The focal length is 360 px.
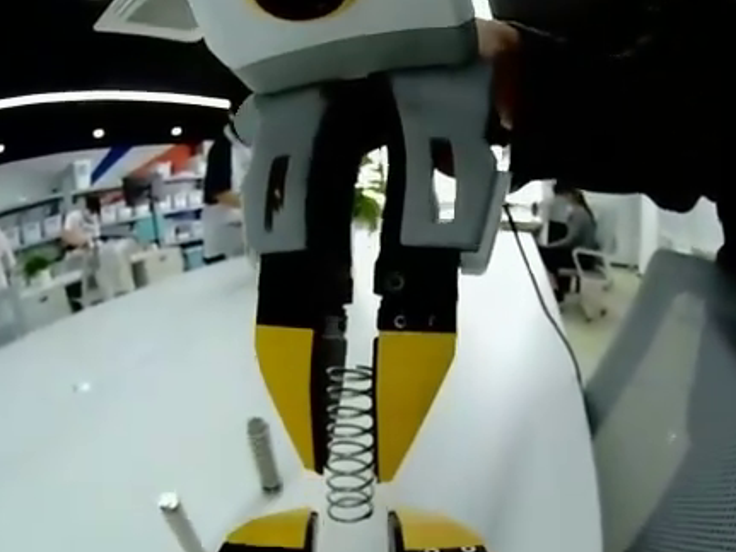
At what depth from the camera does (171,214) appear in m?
3.895

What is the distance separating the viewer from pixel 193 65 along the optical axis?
3.334 metres

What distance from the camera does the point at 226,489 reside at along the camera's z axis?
207 mm

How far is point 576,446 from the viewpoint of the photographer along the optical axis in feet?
0.743

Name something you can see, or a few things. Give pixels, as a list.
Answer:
- spring (350, 433)

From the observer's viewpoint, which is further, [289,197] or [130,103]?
[130,103]

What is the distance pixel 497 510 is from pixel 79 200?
475.5 cm

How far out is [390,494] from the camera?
7.96 inches

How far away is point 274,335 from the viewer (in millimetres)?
104

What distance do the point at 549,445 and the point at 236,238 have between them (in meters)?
1.498

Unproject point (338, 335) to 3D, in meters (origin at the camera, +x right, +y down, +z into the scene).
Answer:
(-0.009, 0.019, 0.113)

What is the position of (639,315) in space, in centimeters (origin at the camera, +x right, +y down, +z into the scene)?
(25.8, 2.4, 27.2)

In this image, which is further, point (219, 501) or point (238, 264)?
point (238, 264)

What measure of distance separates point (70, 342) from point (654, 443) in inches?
36.95

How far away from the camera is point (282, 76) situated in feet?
0.352

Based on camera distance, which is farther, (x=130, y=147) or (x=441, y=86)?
(x=130, y=147)

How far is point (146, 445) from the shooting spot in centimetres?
25.4

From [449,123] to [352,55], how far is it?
37 mm
